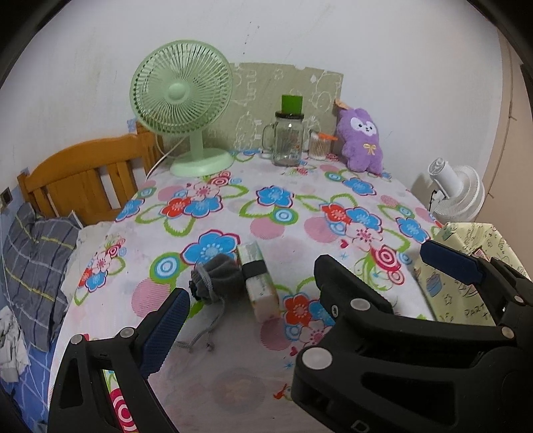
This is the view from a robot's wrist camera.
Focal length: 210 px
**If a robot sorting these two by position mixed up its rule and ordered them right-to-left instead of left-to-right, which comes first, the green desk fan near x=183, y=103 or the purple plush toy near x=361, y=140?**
the purple plush toy

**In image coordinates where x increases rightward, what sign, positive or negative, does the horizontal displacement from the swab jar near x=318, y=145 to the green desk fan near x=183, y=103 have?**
negative

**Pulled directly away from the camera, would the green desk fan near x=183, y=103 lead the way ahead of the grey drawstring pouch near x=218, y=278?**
yes

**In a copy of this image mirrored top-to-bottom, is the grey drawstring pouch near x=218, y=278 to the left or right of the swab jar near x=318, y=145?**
left

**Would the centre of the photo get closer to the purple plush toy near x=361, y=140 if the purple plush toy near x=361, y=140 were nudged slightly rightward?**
no

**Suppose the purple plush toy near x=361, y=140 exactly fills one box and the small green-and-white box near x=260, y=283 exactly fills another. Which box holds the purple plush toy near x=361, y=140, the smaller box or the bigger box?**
the bigger box

